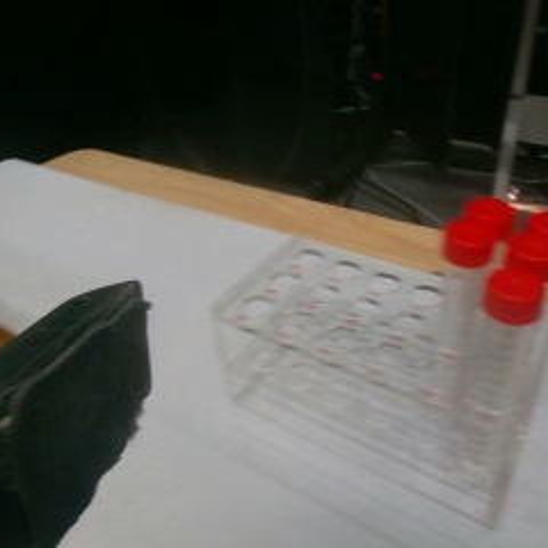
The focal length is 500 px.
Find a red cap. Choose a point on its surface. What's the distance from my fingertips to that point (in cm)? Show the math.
Where the fingertips would meet: at (376, 302), depth ~ 11.2 cm
Red cap: at (514, 288), depth ~ 16.7 cm
Forward = object depth - fingertip depth = 16.7 - 11.2 = 5.5 cm
Right of the fingertips ~ 5.1 cm
Down from the fingertips ~ -0.1 cm
Total distance = sqrt(forward**2 + right**2 + down**2) = sqrt(5.5**2 + 5.1**2 + (-0.1)**2) = 7.5 cm
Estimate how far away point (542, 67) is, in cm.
171.8
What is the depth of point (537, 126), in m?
1.552
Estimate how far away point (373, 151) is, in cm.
205.9
